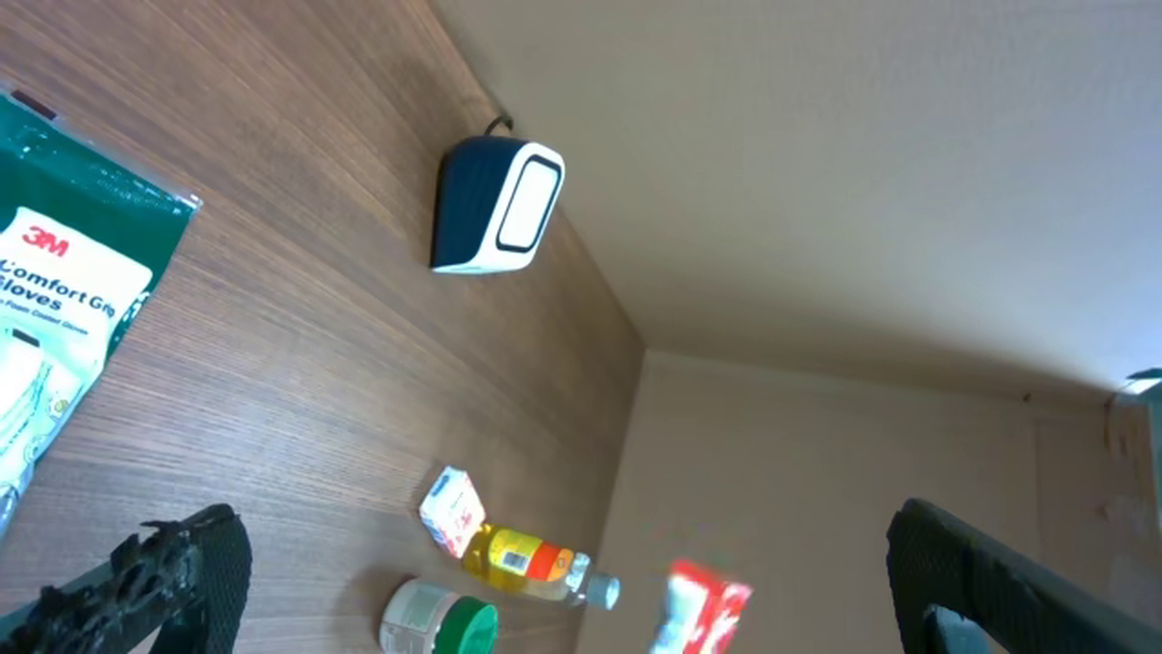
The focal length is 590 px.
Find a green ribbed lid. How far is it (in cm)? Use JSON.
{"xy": [469, 627], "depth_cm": 48.7}
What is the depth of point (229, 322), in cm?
34.6
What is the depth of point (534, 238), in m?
0.534
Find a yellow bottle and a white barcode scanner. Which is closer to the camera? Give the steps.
Yellow bottle: pixel (514, 562), depth ~ 60.6 cm
White barcode scanner: pixel (502, 173), depth ~ 46.3 cm
Comparison: 46.3 < 60.6
Answer: white barcode scanner
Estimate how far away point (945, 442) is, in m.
0.932
